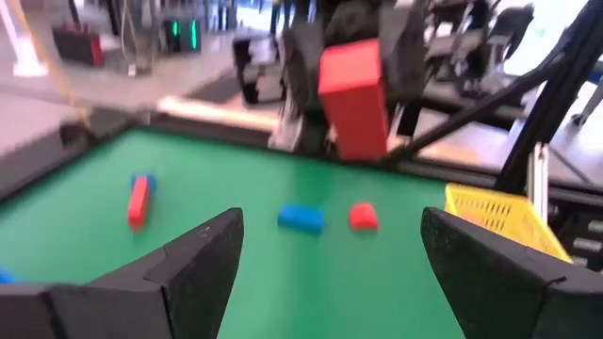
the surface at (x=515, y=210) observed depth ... 42 centimeters
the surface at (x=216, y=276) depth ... 8 centimeters
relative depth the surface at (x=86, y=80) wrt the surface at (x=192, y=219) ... 271 centimeters
